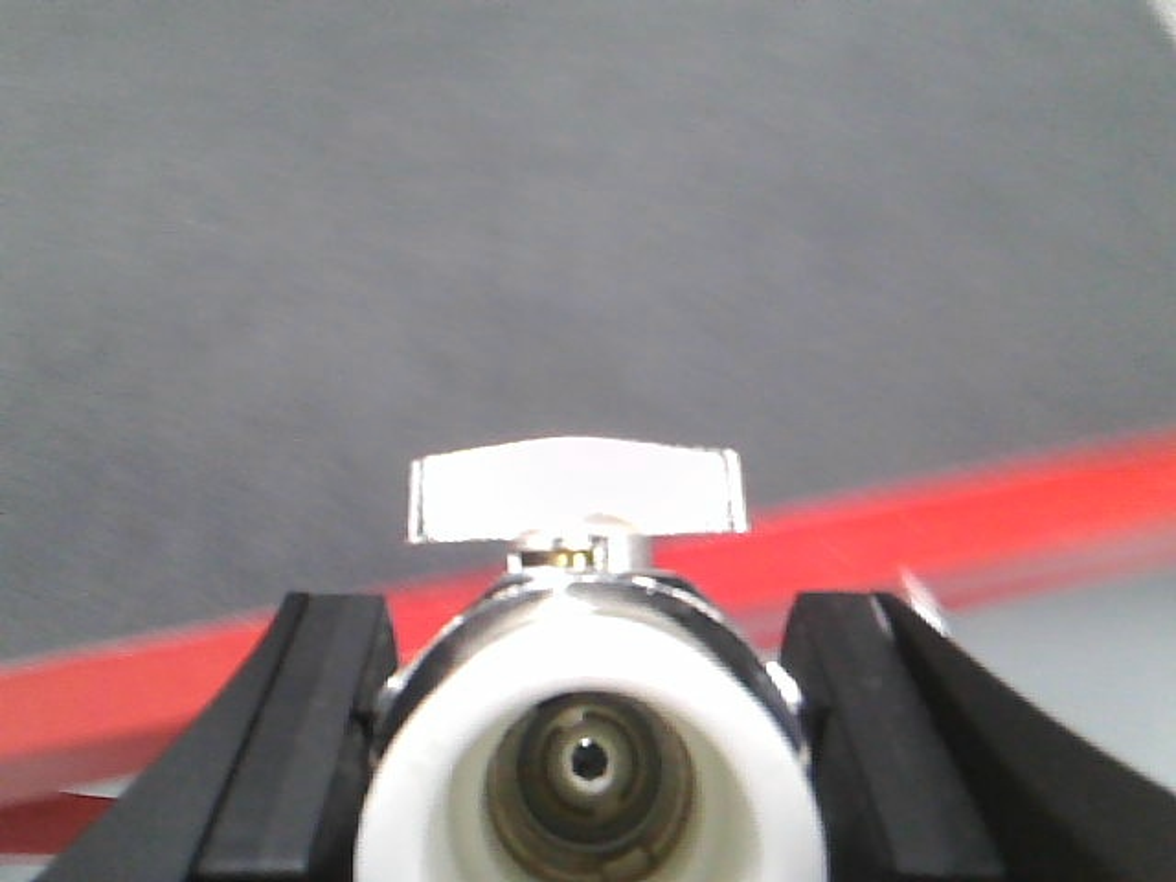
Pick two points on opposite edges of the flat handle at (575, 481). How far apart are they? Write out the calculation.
Actual size ≈ 1.2 cm
Edge pixels: (574, 439), (577, 527)
Size in the image = √((577 − 574)² + (527 − 439)²) = 88 px
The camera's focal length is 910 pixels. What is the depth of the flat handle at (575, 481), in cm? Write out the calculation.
Depth = focal length × actual size / size in the image = 910 × 1.2 / 88 = 12.4 cm
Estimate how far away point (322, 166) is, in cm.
47.8
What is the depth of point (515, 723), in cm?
9.8
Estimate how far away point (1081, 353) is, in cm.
43.1
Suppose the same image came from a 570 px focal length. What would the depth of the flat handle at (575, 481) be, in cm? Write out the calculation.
Depth = focal length × actual size / size in the image = 570 × 1.2 / 88 = 7.8 cm
